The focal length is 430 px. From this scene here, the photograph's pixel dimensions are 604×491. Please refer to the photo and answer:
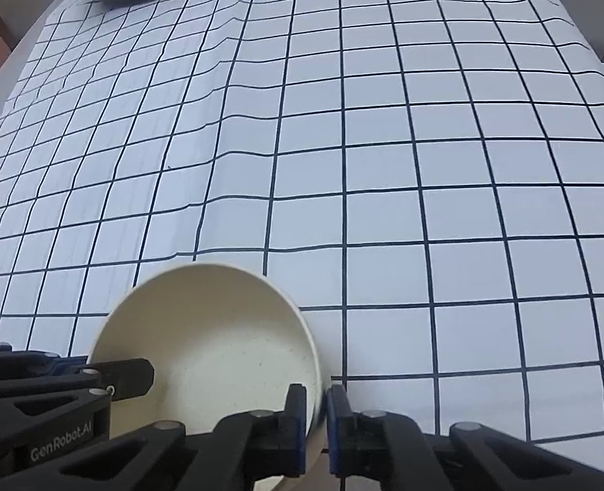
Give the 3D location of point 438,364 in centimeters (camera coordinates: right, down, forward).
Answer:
(6.9, 5.9, 20.4)

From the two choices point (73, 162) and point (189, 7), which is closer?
point (73, 162)

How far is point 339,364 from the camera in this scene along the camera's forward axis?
0.22m

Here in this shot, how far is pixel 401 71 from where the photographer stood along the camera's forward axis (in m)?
0.31

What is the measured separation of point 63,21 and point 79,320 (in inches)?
20.40

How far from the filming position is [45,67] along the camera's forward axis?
0.48m

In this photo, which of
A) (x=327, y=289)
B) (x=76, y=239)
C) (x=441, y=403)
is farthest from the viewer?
(x=76, y=239)

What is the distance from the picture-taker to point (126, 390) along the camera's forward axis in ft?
0.56

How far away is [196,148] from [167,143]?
0.101 feet

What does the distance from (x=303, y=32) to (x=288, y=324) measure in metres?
0.29

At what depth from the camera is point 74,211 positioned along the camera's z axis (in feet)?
1.05

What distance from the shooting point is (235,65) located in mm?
357

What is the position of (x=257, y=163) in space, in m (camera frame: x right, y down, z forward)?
(-0.030, -0.057, 0.294)

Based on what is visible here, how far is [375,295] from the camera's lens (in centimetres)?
23.0

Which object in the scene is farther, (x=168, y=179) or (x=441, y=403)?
(x=168, y=179)

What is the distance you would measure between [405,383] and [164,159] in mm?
239

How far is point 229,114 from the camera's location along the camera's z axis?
1.065 feet

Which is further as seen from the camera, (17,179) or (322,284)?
(17,179)

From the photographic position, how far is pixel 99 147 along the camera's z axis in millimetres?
352

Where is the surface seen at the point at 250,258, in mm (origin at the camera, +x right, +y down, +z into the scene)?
(-31, 8, 258)

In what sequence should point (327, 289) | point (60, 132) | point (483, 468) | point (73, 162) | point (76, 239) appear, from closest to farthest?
1. point (483, 468)
2. point (327, 289)
3. point (76, 239)
4. point (73, 162)
5. point (60, 132)

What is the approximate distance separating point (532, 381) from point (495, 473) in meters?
0.15

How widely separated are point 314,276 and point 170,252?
9.9 centimetres
